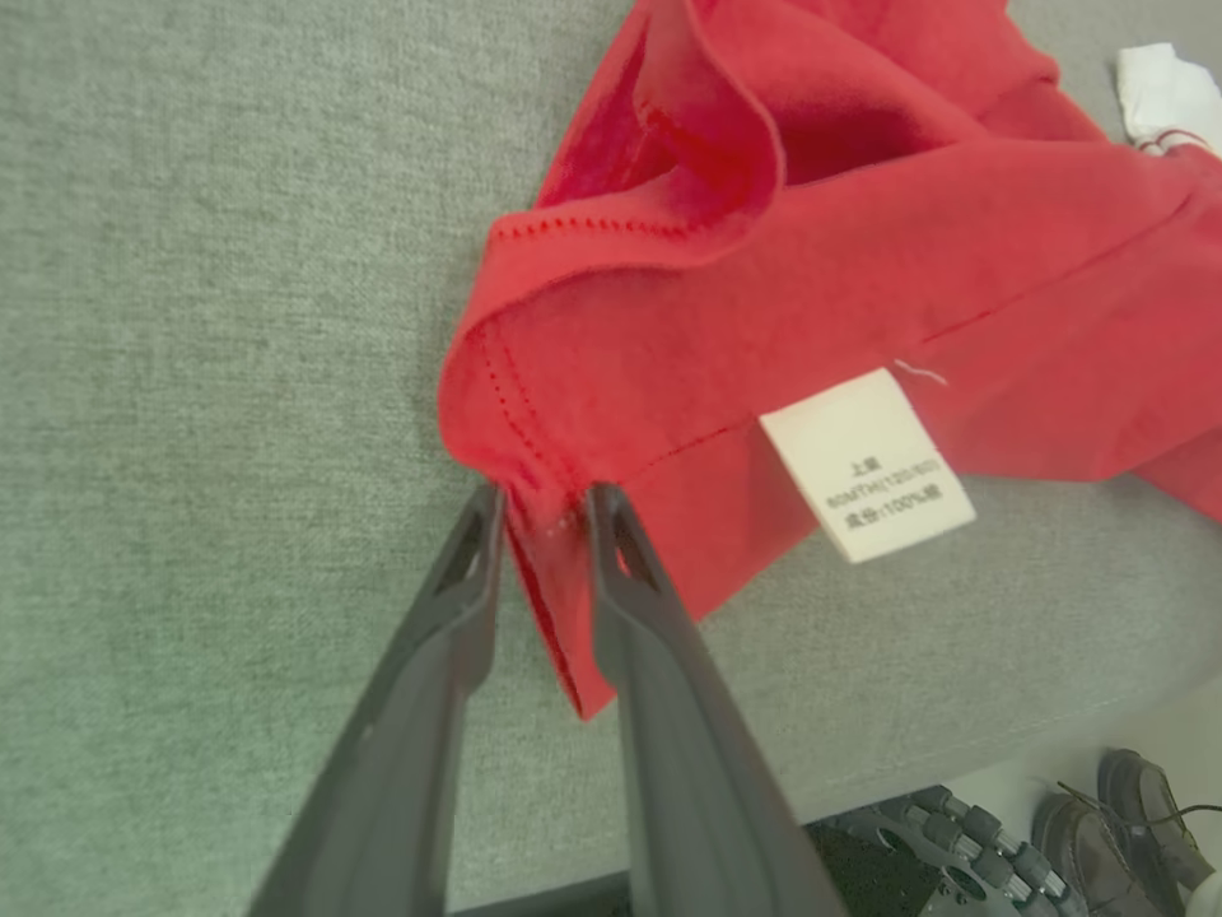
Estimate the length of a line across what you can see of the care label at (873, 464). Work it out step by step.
True size ≈ 2.5 cm
Endpoints: (809, 502), (927, 434)
Size in the image = √((927 - 809)² + (502 - 434)²) = 136 px
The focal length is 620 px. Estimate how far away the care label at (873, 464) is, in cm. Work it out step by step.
Distance from the camera = focal length × true size / size in the image = 620 × 2.5 / 136 = 11.4 cm
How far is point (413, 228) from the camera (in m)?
0.113
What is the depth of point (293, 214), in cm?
10.6
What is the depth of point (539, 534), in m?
0.112
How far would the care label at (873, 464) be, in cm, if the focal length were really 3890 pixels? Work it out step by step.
Distance from the camera = focal length × true size / size in the image = 3890 × 2.5 / 136 = 71.5 cm
